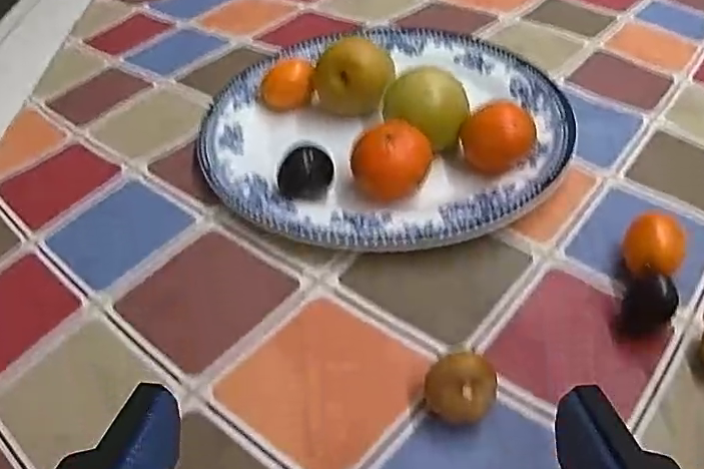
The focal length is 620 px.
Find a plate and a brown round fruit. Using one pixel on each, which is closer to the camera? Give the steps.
Plate: pixel (243, 142), depth ≈ 35.1 cm
Brown round fruit: pixel (461, 386), depth ≈ 21.4 cm
Compare the depths: 21.4 < 35.1
Closer: brown round fruit
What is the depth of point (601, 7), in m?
0.496
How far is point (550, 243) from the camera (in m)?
0.293
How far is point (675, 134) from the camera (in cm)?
35.4
